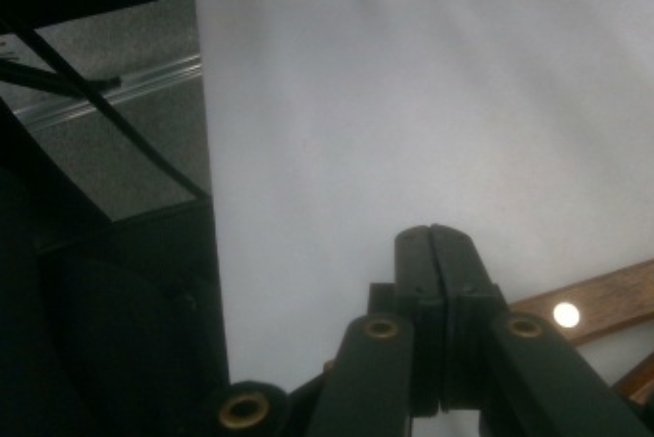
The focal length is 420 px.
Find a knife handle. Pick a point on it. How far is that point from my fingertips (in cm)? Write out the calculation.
Where the fingertips would meet: pixel (425, 255), depth ~ 11.2 cm
Knife handle: pixel (620, 299), depth ~ 10.0 cm
Ahead = object depth - fingertip depth = 10.0 - 11.2 = -1.2 cm
Right of the fingertips ~ 4.6 cm
Down from the fingertips ~ 1.0 cm
Total distance = sqrt(ahead**2 + right**2 + down**2) = sqrt((-1.2)**2 + 4.6**2 + 1.0**2) = 4.9 cm
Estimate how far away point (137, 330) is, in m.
0.172
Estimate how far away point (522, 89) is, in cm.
14.6
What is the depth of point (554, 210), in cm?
12.5
